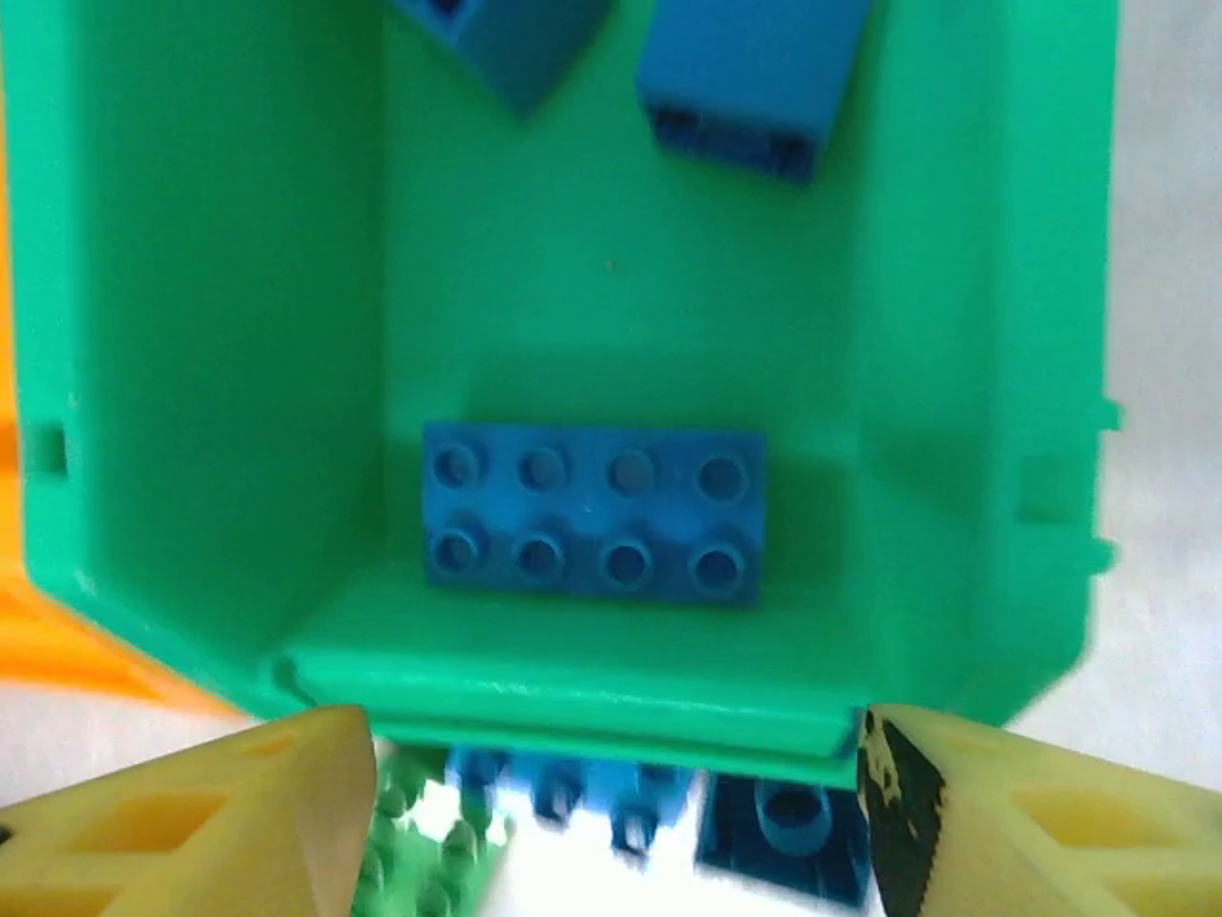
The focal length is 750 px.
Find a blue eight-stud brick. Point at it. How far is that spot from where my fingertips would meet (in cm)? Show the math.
Where the fingertips would meet: at (614, 744), depth: about 9.3 cm
Blue eight-stud brick: at (594, 512), depth: about 13.6 cm
Forward = object depth - fingertip depth = 13.6 - 9.3 = 4.3 cm
Right of the fingertips: about -0.3 cm
Down from the fingertips: about -2.6 cm
Distance = sqrt(forward^2 + right^2 + down^2) = sqrt(4.3^2 + (-0.3)^2 + (-2.6)^2) = 5.0 cm
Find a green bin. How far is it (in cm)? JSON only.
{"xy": [231, 287], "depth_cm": 11.4}
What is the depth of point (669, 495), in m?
0.133
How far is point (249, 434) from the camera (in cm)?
12.1
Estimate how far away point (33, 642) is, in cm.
15.5
